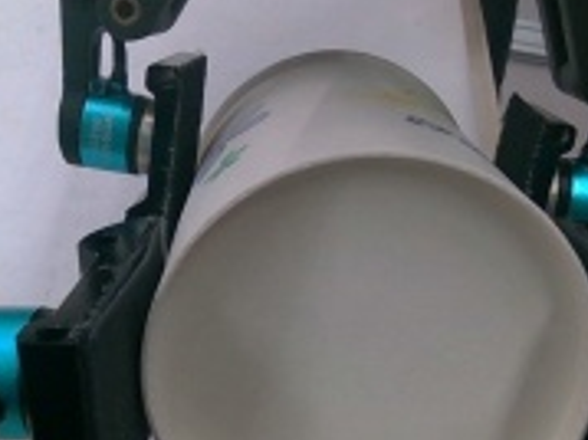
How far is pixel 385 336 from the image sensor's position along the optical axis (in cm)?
8.1

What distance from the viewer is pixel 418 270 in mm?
79

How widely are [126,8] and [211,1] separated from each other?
18.6cm

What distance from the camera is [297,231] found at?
0.078m

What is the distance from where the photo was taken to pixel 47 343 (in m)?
0.073

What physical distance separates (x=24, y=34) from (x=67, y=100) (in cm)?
16.8

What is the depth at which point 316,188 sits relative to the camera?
0.254 feet

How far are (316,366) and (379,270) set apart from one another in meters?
0.013

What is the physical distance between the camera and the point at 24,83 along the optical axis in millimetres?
262

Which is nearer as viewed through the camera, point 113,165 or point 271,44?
point 113,165

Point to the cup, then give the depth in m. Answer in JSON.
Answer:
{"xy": [372, 362], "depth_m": 0.082}

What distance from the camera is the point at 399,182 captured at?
77mm

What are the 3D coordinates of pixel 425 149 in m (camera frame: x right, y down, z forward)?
(0.014, -0.007, 0.077)

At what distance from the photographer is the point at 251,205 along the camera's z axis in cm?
7.8

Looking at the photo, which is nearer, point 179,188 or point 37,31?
point 179,188

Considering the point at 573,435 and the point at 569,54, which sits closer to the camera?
the point at 573,435

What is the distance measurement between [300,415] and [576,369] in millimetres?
32

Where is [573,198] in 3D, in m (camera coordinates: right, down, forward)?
(0.042, -0.003, 0.108)
